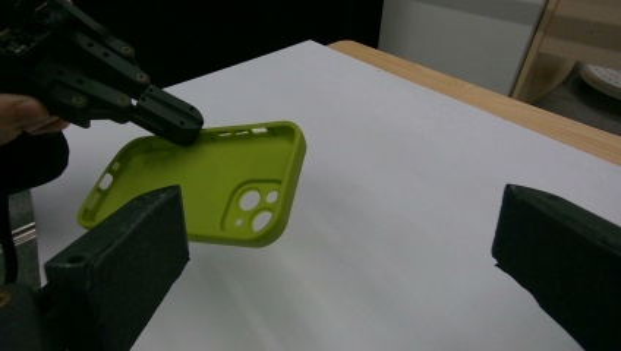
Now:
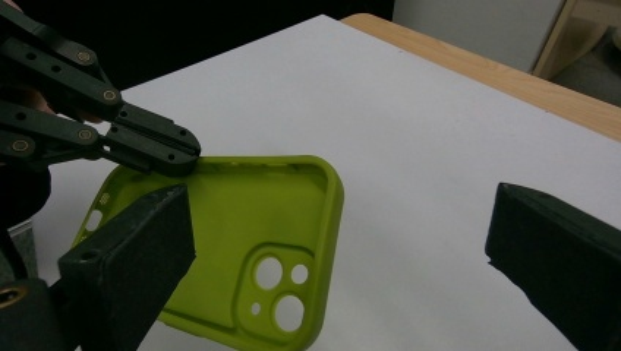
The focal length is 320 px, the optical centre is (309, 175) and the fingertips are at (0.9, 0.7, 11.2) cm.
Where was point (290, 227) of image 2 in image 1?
[267, 168]
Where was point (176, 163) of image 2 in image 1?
[185, 128]
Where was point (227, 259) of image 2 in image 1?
[216, 198]
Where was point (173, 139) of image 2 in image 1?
[184, 112]
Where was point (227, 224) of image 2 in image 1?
[217, 172]
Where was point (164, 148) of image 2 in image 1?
[177, 117]
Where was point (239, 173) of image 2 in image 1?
[231, 139]
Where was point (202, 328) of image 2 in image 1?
[197, 236]
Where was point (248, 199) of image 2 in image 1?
[235, 152]
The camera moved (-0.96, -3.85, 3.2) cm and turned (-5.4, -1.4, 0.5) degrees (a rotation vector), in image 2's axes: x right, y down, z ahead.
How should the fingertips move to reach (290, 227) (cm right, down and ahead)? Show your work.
Match in image 1: (267, 168)
Lens distortion: small
With the camera's turn undone = (267, 168) rotated by (5.4, 1.4, -0.5) degrees = (274, 138)
Disparity in y = 138 - 227 = -89 px
Pixels from centre = 138 - 175 = -37 px
Depth = (focal length · move down - pixels from centre · move ahead) / disparity = (320 · (-3.85) - (-37) · 3.2) / (-89) = (-1232 - (-118.4)) / (-89) = -1113.6 / (-89) = 12.5 cm
Right of the camera = (x - centre x) · depth / focal length = (290 - 309) · 12.5 / 320 = -0.7 cm
Down from the camera = (y - centre y) · depth / focal length = (227 - 175) · 12.5 / 320 = 2.0 cm
From the fingertips = (right, down, depth) - fingertips = (-0.7, 2.0, 12.5) - (0.9, 0.7, 11.2) = (-1.6, 1.3, 1.3) cm
Between the fingers? maybe
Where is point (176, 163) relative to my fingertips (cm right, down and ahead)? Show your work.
Match in image 1: (185, 128)
Lens distortion: small
With the camera's turn undone = (185, 128) rotated by (5.4, 1.4, -0.5) degrees = (191, 98)
Disparity in y = 98 - 163 = -65 px
Pixels from centre = 98 - 175 = -77 px
Depth = (focal length · move down - pixels from centre · move ahead) / disparity = (320 · (-3.85) - (-77) · 3.2) / (-65) = (-1232 - (-246.4)) / (-65) = -985.6 / (-65) = 15.2 cm
Right of the camera = (x - centre x) · depth / focal length = (176 - 309) · 15.2 / 320 = -6.3 cm
Down from the camera = (y - centre y) · depth / focal length = (163 - 175) · 15.2 / 320 = -0.6 cm
From the fingertips = (right, down, depth) - fingertips = (-6.3, -0.6, 15.2) - (0.9, 0.7, 11.2) = (-7.2, -1.3, 4.0) cm
Between the fingers? no
